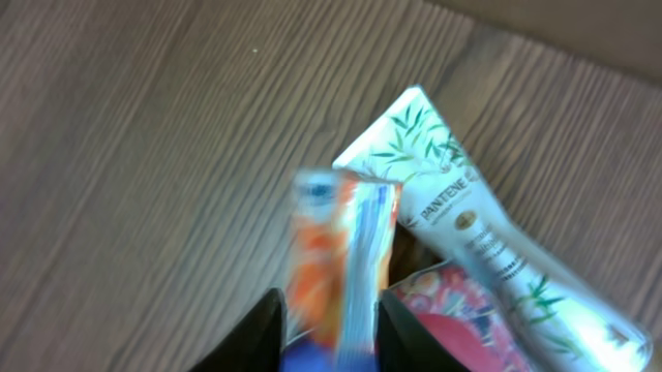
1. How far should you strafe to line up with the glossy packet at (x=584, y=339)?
Right: 0.122 metres.
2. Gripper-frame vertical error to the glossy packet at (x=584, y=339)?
Down: 0.062 metres.
